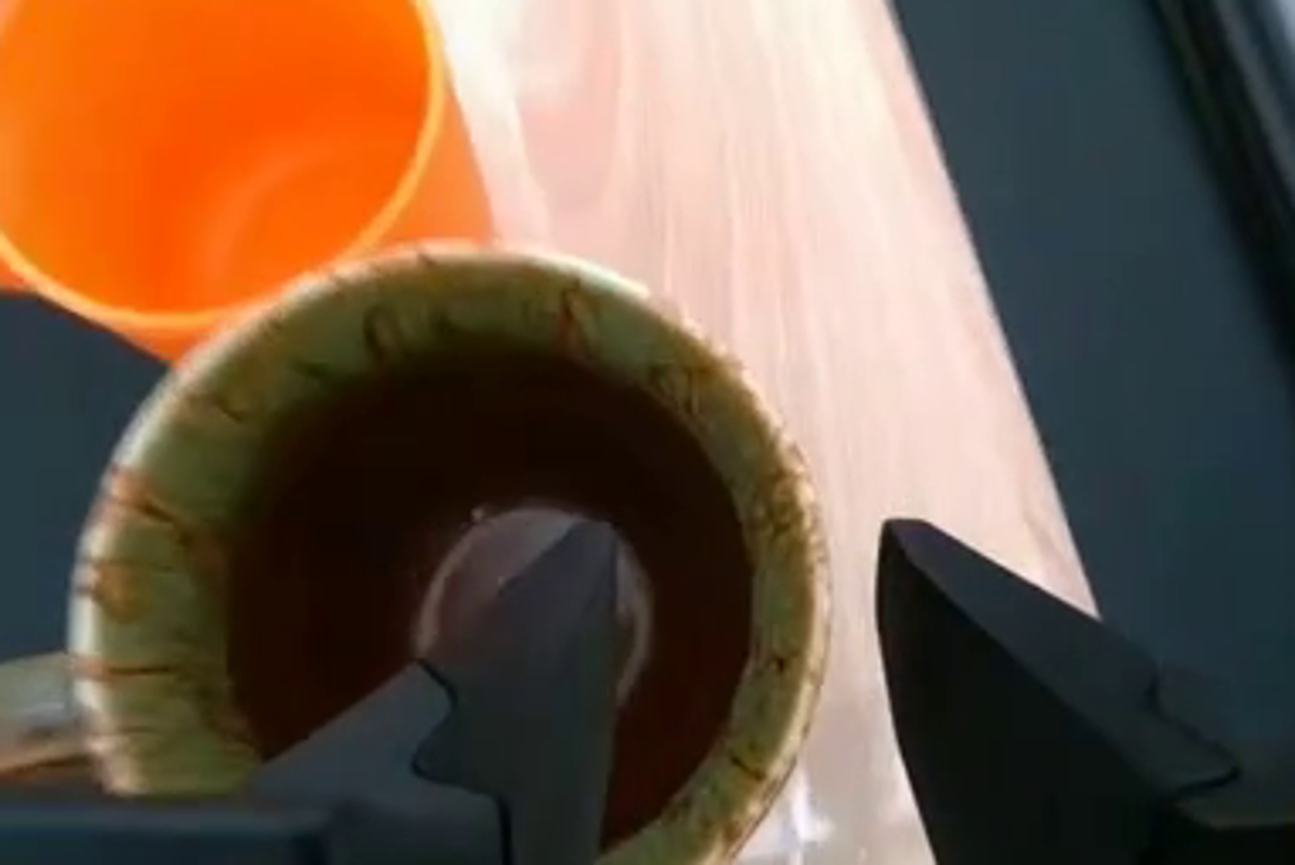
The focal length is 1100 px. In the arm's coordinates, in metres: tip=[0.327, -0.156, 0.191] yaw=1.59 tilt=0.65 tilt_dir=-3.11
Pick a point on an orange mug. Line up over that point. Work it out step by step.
Orange mug: at (194, 140)
Going straight down, the gripper lands at: (710, 620)
Gap right in the image ≈ -0.114 m
Gap up in the image ≈ 0.109 m
Image right, in the arm's axes = (cos(yaw), sin(yaw)) = (cos(1.59), sin(1.59)) = (-0.019, 1.000)
Image up, in the arm's axes = (-sin(yaw), cos(yaw)) = (-1.000, -0.019)
Move = gap right * image right + gap up * image up = -0.114 * (-0.019, 1.000) + 0.109 * (-1.000, -0.019) = (-0.107, -0.116) m
New position = tip + move = (0.327, -0.156) + (-0.107, -0.116) = (0.220, -0.272) m
Length of the move = sqrt((-0.107)^2 + (-0.116)^2) = 0.158 m
Lined up to begin with (within 0.02 m)? 0.158 >= 0.02, so no
